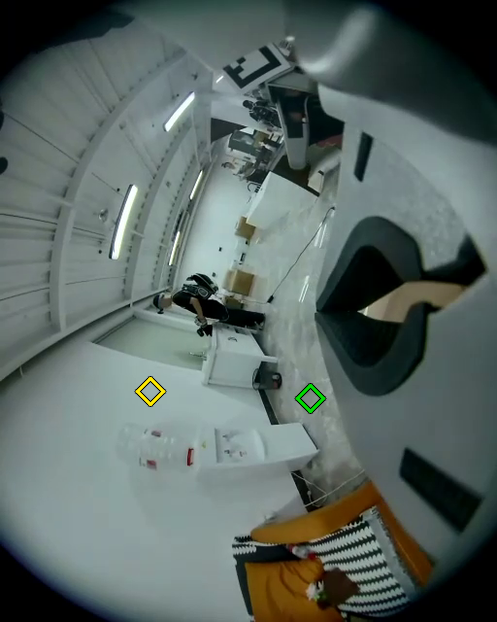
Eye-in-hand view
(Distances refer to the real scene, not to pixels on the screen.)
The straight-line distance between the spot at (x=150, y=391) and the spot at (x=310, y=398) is 1.5 metres.
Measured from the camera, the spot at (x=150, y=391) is 1.2 metres away.
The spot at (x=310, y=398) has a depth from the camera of 1.1 metres.
